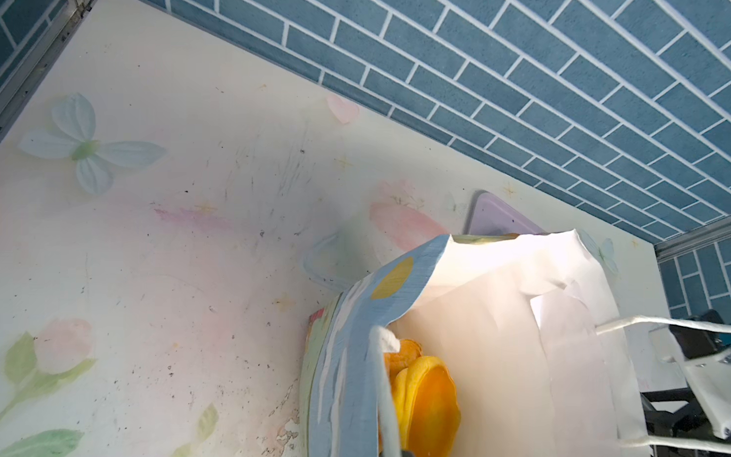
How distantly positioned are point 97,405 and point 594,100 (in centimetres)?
71.8

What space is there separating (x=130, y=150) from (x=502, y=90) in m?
0.507

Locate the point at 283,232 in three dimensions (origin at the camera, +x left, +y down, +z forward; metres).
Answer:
(0.102, 0.009, 0.435)

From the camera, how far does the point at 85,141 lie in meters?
0.411

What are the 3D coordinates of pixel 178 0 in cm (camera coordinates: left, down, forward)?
(24.4, -27.8, 51.3)

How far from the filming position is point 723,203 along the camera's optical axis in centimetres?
64.6

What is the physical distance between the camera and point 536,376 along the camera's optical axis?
0.205 m

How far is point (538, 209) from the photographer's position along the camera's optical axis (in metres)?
0.629

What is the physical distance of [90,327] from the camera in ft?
1.082

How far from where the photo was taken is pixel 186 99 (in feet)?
1.564

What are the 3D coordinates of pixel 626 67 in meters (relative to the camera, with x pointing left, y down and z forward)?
(-0.372, -0.210, 0.471)

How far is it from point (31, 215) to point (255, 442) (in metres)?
0.301

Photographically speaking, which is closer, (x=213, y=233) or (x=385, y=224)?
(x=213, y=233)

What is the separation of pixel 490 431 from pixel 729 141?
0.670m

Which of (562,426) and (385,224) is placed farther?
(385,224)

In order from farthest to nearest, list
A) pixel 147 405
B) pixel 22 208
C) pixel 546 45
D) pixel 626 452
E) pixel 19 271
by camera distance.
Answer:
pixel 546 45
pixel 22 208
pixel 19 271
pixel 147 405
pixel 626 452

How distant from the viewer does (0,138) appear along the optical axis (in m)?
0.386

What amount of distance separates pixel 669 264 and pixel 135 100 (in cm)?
113.2

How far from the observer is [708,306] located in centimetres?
67.5

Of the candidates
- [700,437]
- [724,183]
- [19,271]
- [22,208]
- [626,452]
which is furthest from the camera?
[724,183]

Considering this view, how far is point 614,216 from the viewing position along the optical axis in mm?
726

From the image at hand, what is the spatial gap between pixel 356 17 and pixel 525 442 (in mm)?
498

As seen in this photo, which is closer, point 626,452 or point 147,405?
point 626,452
